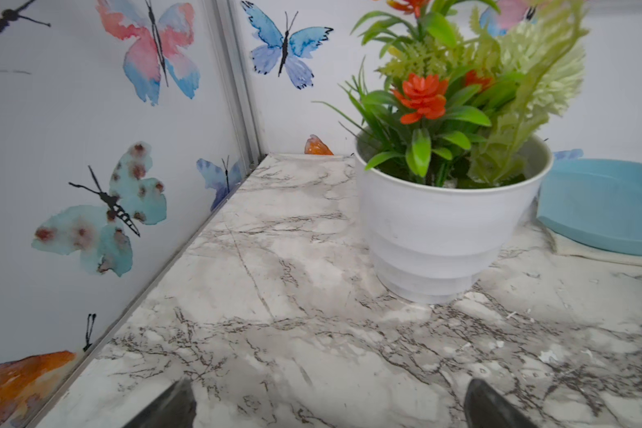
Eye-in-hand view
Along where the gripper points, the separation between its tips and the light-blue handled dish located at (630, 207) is 21.0 cm.
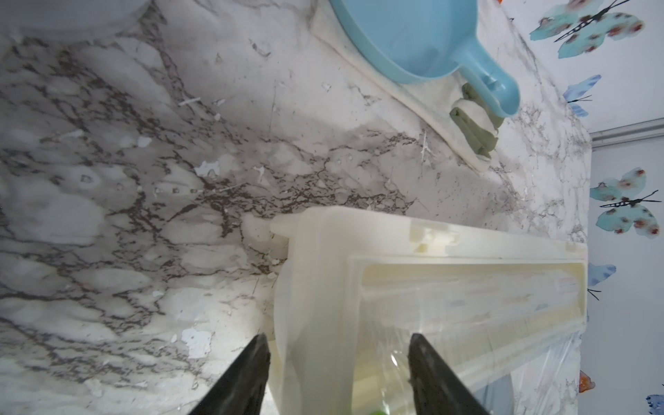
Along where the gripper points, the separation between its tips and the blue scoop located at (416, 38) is 18.9 cm.
